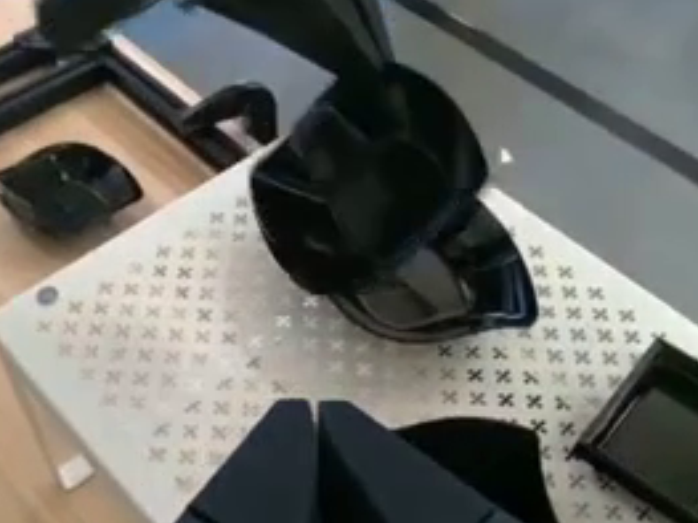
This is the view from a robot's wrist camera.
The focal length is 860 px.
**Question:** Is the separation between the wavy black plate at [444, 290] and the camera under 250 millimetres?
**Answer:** nope

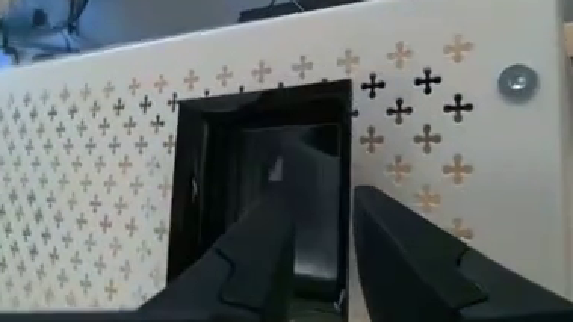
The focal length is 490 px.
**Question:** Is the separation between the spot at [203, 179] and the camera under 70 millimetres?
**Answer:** nope

